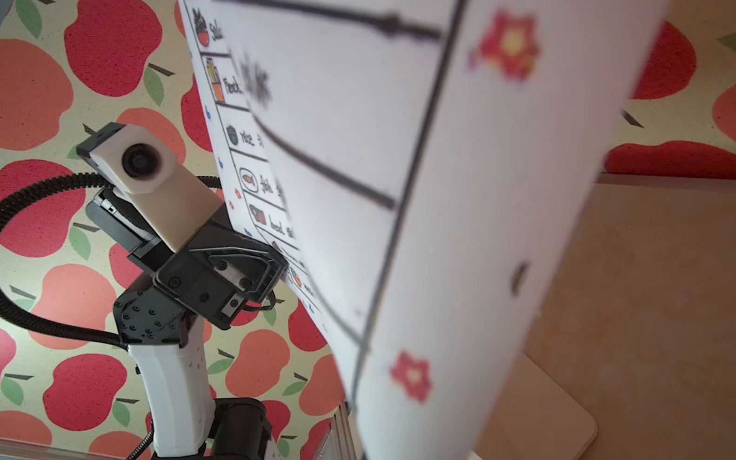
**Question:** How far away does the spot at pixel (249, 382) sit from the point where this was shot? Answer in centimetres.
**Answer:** 86.1 centimetres

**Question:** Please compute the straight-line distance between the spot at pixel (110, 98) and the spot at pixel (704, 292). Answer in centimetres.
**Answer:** 100.7 centimetres

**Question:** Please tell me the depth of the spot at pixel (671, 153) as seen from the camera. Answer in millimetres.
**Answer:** 364 millimetres

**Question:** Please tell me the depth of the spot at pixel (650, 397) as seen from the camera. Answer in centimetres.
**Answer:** 30.4 centimetres

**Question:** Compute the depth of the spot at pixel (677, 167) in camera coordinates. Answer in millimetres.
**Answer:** 374 millimetres

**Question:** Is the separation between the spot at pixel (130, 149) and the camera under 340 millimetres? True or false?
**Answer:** true

